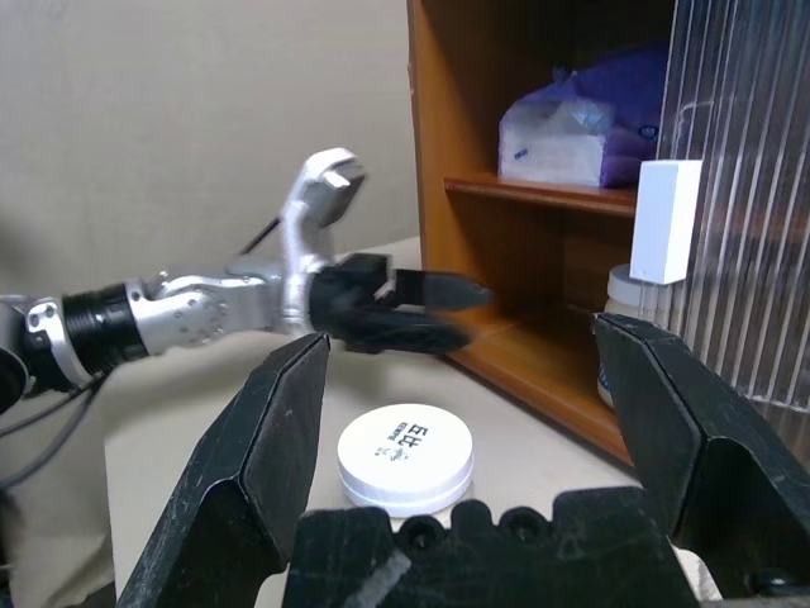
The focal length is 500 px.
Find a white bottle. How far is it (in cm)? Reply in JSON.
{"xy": [406, 452], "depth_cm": 18.5}
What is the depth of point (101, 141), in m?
0.74
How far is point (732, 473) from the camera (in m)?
0.07
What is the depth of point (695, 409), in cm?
7.1
